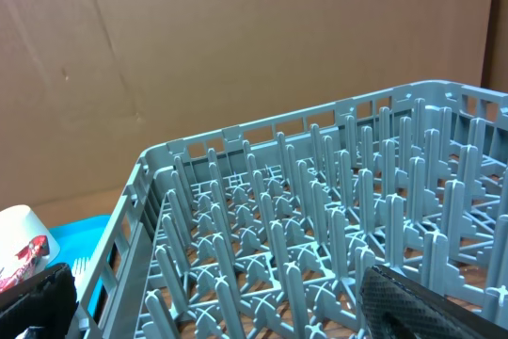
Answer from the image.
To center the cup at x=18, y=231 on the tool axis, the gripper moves 278 mm to the left and 181 mm down.
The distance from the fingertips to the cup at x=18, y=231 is 428 mm.
